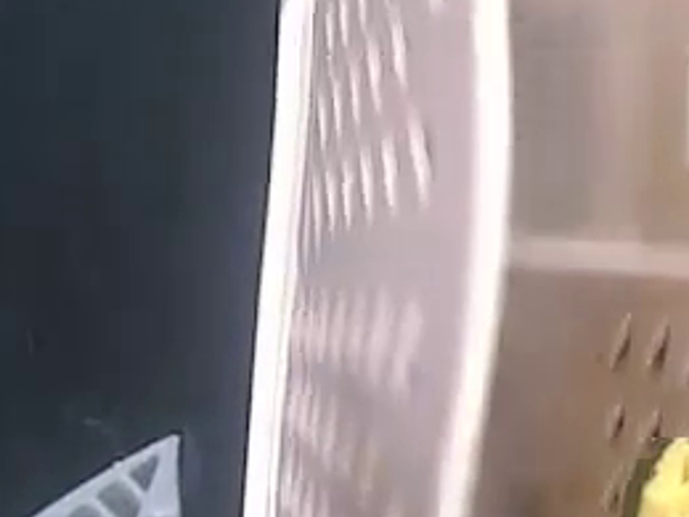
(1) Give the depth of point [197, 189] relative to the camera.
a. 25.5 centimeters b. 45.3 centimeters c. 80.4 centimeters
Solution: a
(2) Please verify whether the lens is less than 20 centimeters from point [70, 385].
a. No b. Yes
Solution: a
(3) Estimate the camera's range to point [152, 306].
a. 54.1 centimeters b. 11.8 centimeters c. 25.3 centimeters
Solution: c
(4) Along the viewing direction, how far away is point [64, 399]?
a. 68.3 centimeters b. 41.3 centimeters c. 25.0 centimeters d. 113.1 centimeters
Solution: c
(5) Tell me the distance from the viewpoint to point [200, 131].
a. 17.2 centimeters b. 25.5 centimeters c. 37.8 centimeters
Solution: b
